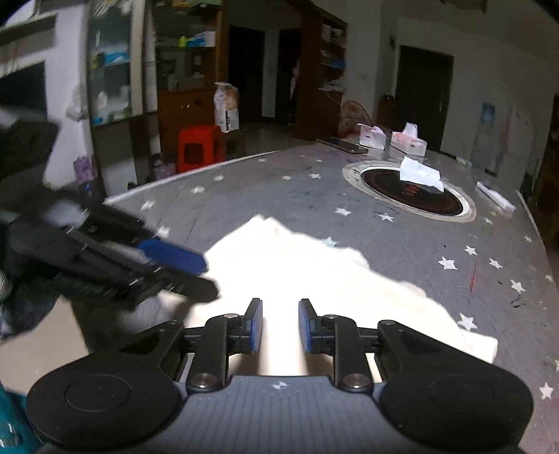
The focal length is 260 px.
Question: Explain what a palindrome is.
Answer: A palindrome is a word or phrase that reads the same forwards and backwards, such as "level".

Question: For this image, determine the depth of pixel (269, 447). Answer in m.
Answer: 0.04

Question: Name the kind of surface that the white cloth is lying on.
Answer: A grey tabletop with white stars

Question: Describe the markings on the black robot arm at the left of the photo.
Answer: The black arm has a blue band near its end.

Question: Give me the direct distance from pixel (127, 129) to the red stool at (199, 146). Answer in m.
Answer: 0.62

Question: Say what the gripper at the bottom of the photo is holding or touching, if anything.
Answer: The gripper seems to be touching or just above a crumpled white cloth.

